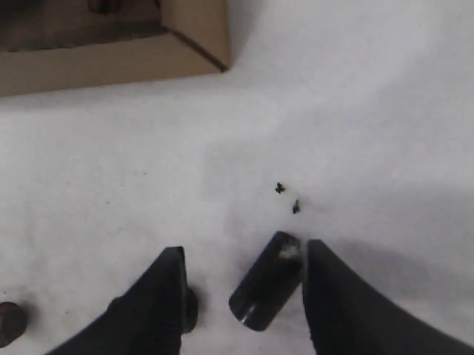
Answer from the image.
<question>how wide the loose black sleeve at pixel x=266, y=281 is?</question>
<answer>0.017 metres</answer>
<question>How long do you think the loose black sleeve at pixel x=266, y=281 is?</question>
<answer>0.036 metres</answer>
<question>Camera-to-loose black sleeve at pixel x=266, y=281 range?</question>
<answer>0.131 metres</answer>
